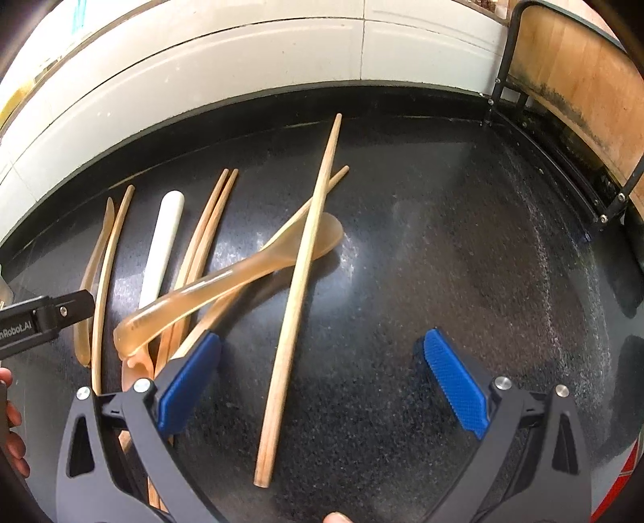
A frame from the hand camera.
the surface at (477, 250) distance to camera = 15.5 centimeters
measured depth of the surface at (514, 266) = 14.8 centimeters
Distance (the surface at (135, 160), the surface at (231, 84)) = 13.2 centimeters
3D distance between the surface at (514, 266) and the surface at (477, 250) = 3.7 centimeters
